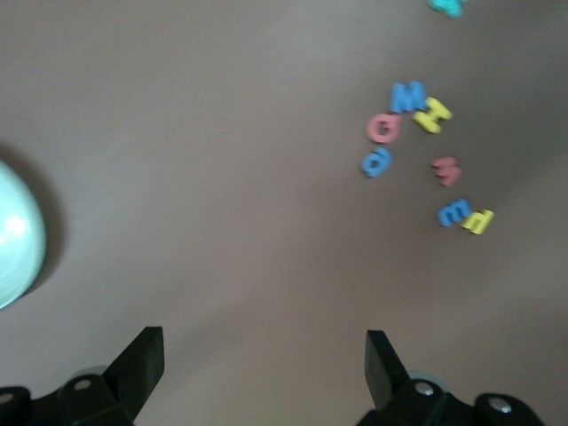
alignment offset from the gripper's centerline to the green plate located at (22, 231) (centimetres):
28.4 left, 2.7 up
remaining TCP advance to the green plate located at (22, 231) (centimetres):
21.7
